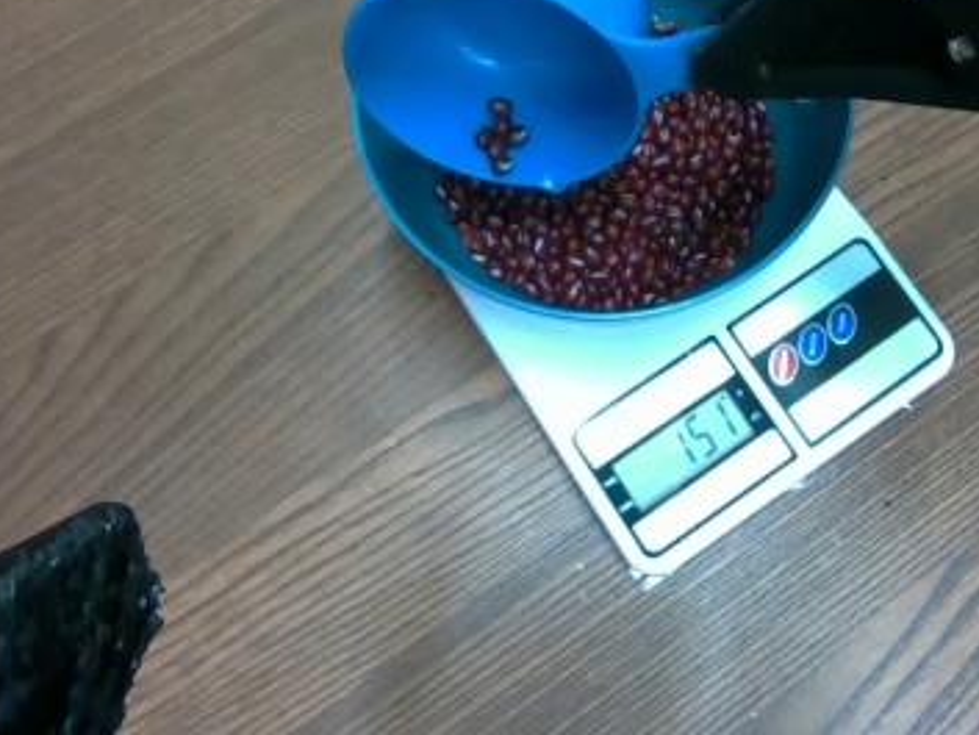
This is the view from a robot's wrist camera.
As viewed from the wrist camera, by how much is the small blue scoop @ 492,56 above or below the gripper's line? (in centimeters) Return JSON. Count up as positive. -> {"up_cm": 0.3}
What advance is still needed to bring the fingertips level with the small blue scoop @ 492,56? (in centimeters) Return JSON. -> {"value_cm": 19.2}
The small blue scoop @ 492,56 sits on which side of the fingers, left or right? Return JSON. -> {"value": "left"}
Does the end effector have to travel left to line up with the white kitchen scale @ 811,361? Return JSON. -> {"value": false}
